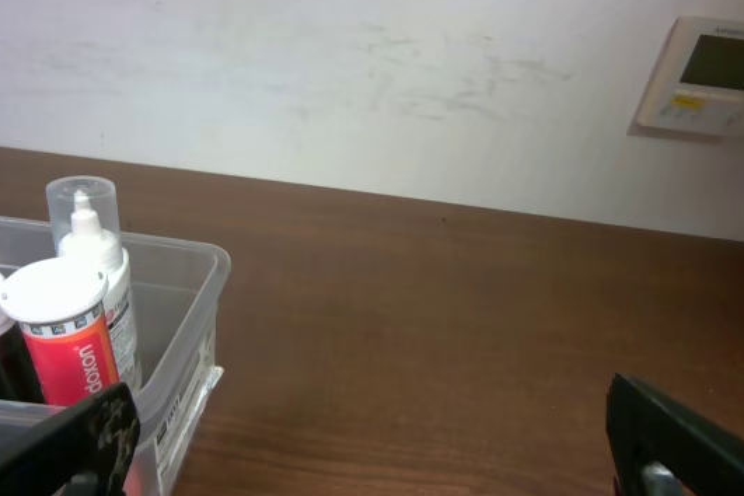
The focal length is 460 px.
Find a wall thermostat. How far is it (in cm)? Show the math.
Location: (716, 74)
Opposite edges: (707, 134), (721, 21)
Size in pixels = sqrt((721 - 707)^2 + (134 - 21)^2) = 114 px
Real size ≈ 12.7 cm
Depth = focal length * real size / size in pixels = 460 * 12.7 / 114 = 51.2 cm
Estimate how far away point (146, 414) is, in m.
0.09
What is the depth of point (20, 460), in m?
0.06
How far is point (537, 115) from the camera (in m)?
0.56
